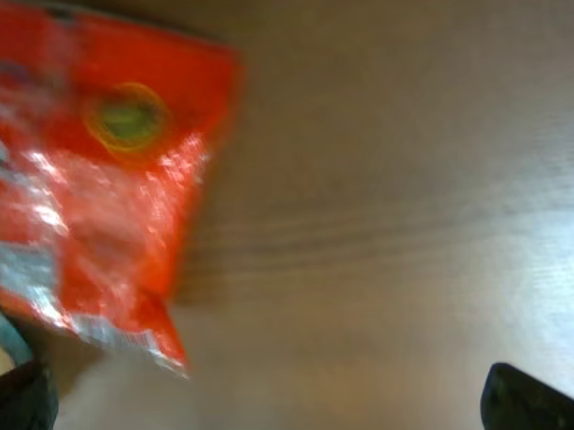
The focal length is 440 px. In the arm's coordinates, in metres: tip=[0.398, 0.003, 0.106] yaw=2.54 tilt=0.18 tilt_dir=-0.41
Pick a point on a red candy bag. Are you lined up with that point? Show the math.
Red candy bag: pixel (100, 89)
Going straight down, the gripper lands at: (315, 187)
Gap right in the image ≈ -0.080 m
Gap up in the image ≈ 0.044 m
Image right, in the arm's axes = (cos(yaw), sin(yaw)) = (cos(2.54), sin(2.54)) = (-0.824, 0.566)
Image up, in the arm's axes = (-sin(yaw), cos(yaw)) = (-0.566, -0.824)
Move = gap right × image right + gap up × image up = -0.080 × (-0.824, 0.566) + 0.044 × (-0.566, -0.824) = (0.041, -0.082) m
Goal = tip + move = (0.398, 0.003) + (0.041, -0.082) = (0.439, -0.079) m
Length of the move = √(0.041² + (-0.082)²) = 0.092 m
Lined up (within 0.02 m)? 0.092 ≥ 0.02, so no
